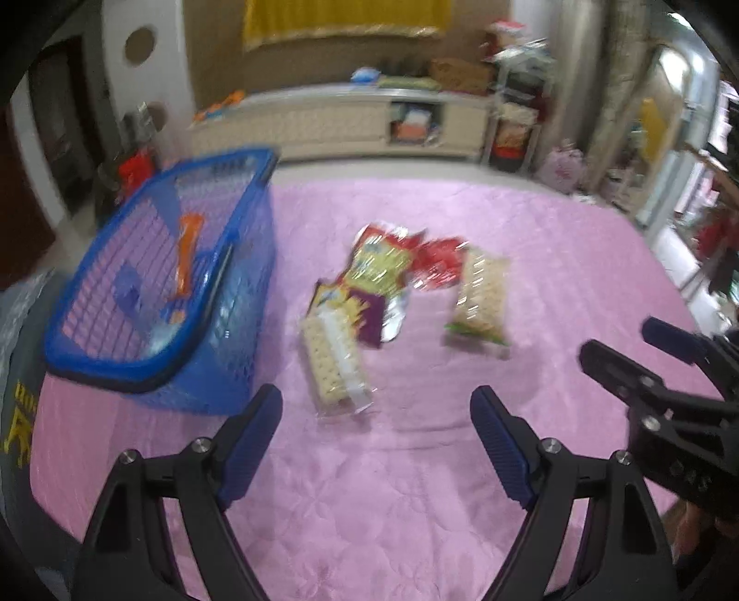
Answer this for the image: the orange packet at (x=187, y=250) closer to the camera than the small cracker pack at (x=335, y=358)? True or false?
False

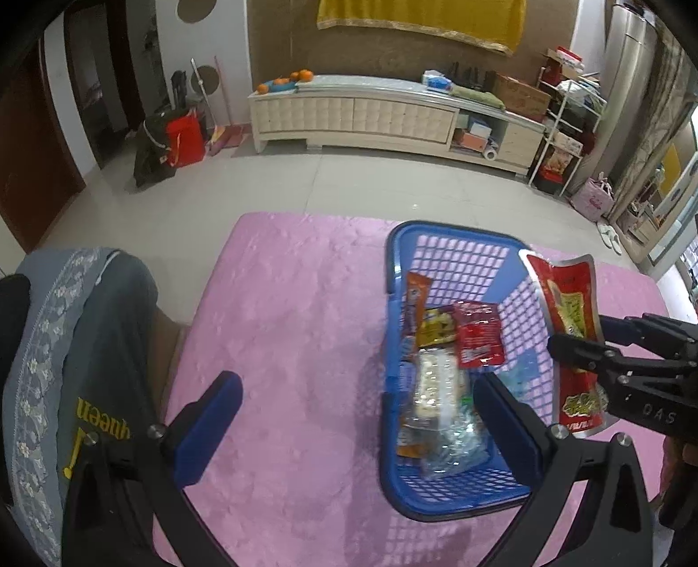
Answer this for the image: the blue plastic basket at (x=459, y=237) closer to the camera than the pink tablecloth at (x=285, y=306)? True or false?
True

